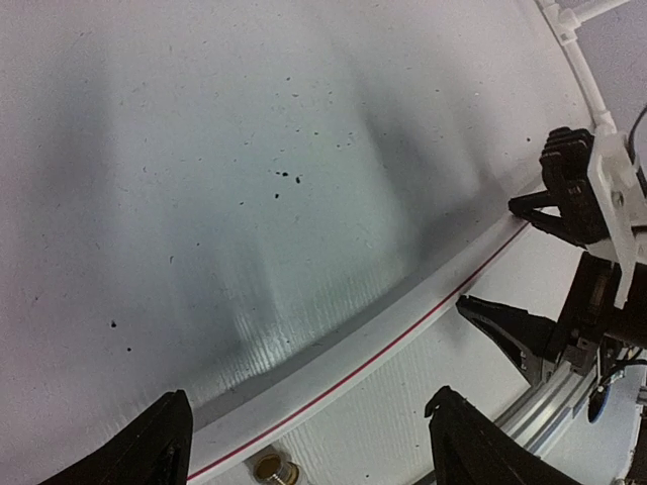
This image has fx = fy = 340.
**Compute the depth difference, pixel (488,131) minus pixel (104,143). Measure in millimeters. Digits only.**
122

**Looking at this photo, what's the depth of pixel (566,136), in millimeters? Digits only.**
128

**Which is at less depth: pixel (354,153) or pixel (466,409)?**
pixel (466,409)

**Farther one, pixel (119,237) or pixel (327,148)?**
pixel (327,148)

